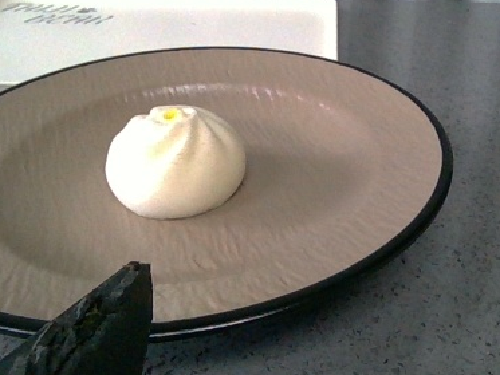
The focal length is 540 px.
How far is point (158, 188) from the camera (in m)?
0.21
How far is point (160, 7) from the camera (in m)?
0.59
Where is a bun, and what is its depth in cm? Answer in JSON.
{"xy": [176, 162], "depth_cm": 21.1}
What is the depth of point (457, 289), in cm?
22.1
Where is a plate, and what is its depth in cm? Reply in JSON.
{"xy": [327, 139], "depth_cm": 27.2}
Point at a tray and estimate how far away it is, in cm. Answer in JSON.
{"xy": [114, 32], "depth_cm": 52.1}
